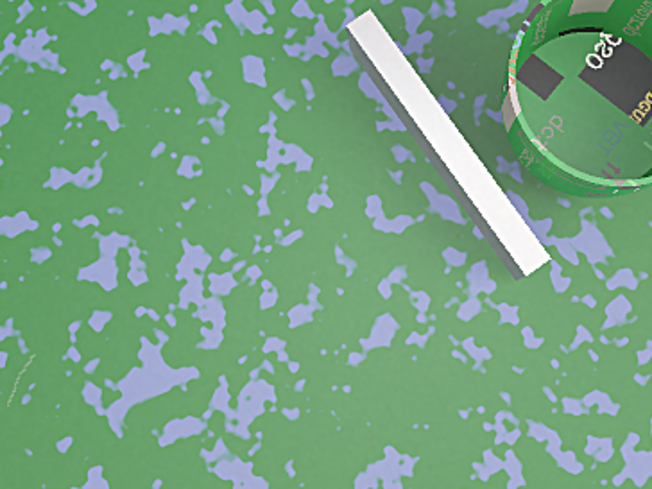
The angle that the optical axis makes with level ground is 84 degrees.
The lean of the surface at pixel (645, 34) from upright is 7 degrees.
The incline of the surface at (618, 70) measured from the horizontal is 0 degrees.
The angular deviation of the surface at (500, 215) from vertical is 89 degrees.
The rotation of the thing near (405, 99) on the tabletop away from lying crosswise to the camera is 55 degrees.
